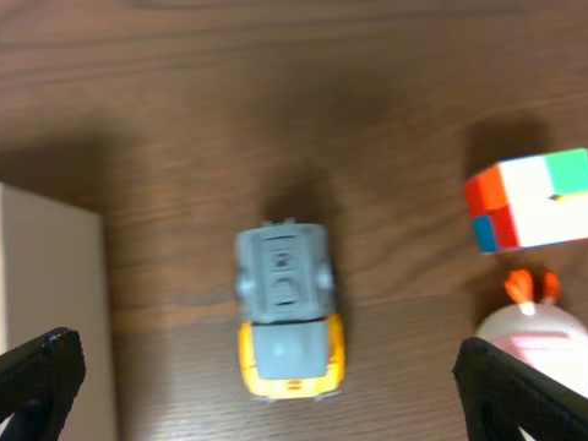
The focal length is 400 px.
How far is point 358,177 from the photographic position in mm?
280

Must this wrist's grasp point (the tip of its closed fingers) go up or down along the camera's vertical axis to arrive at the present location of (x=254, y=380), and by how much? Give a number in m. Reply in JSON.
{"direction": "down", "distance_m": 0.052}

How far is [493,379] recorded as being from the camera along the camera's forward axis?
0.269ft

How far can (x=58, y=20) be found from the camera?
0.30m

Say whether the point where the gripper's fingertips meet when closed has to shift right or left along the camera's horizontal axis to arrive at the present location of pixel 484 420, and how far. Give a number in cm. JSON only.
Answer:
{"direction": "right", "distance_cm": 4.7}

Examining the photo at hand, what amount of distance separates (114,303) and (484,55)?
0.32m

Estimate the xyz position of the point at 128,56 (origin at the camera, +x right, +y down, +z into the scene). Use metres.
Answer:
(-0.128, -0.126, 0.295)

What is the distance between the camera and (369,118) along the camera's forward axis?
28.6 cm

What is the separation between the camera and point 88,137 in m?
0.29

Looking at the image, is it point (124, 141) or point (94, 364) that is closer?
point (94, 364)

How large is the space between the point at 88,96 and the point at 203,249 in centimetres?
14.9

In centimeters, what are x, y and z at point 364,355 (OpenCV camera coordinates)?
(4.6, 8.8, 26.3)

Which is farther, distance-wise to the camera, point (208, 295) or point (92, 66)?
point (92, 66)

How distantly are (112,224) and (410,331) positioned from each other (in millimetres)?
218

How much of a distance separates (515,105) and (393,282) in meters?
0.15

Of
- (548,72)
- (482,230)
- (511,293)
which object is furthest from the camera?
(548,72)

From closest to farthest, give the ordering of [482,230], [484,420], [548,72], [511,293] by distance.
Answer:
[484,420] → [511,293] → [482,230] → [548,72]

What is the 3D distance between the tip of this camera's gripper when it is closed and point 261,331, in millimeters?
109

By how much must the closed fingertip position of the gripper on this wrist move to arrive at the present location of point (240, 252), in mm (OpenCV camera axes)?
(-22, -17, 121)

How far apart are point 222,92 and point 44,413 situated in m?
0.25

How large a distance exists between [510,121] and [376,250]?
0.13 metres

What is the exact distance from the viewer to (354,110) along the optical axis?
11.31 inches

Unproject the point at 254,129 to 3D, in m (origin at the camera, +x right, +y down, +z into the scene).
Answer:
(-0.029, -0.066, 0.286)

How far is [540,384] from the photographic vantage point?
72 mm

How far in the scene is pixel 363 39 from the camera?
0.29 meters

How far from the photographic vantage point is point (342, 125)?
28.6cm

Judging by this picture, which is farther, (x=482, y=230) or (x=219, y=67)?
(x=219, y=67)
